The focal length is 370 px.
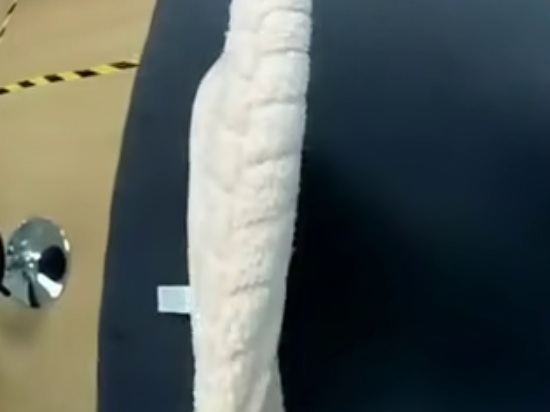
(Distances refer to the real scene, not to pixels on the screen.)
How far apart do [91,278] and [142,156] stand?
0.98 m

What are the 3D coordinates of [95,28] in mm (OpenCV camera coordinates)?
(-755, -856, 1409)

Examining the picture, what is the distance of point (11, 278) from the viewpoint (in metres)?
1.23

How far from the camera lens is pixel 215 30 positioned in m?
0.47

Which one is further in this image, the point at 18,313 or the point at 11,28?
the point at 11,28

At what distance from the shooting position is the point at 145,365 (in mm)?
404

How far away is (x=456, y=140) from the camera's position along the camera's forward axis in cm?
42.1

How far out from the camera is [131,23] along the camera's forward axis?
4.567 feet

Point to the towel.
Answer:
(248, 156)

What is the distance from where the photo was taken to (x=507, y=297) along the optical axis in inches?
15.11

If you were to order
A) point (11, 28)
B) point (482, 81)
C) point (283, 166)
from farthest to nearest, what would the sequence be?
point (11, 28)
point (482, 81)
point (283, 166)

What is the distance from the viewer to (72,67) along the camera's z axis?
138.2 centimetres

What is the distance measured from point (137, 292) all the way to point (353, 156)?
0.31 meters

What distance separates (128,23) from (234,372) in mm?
1661

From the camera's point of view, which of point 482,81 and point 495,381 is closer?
point 495,381

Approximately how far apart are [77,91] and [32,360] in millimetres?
1163

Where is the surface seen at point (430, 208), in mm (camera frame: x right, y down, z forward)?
(182, -4, 410)

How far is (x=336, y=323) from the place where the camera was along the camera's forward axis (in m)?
0.40
